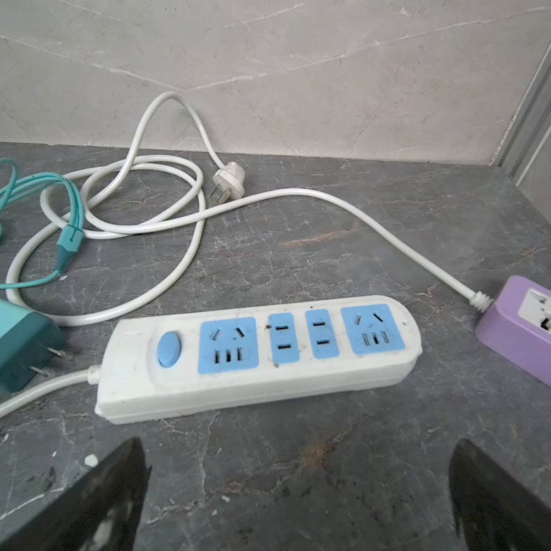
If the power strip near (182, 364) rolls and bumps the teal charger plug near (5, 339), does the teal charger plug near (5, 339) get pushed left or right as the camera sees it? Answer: left
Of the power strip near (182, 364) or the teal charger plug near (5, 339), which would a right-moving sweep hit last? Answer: the power strip
